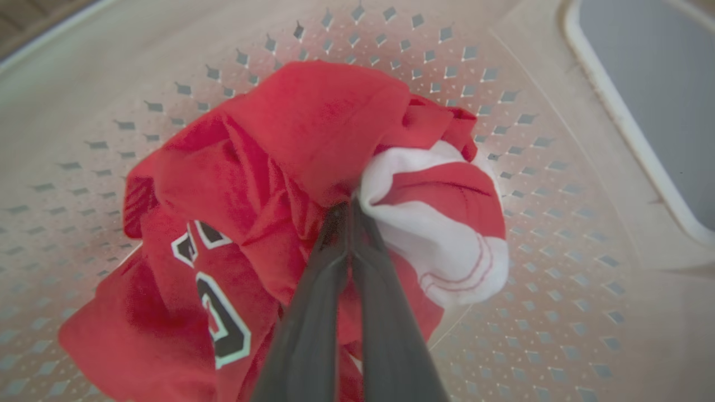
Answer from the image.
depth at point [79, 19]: 122 millimetres.
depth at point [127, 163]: 124 millimetres.
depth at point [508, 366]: 168 millimetres.
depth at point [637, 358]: 120 millimetres.
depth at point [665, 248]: 108 millimetres.
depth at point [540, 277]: 177 millimetres.
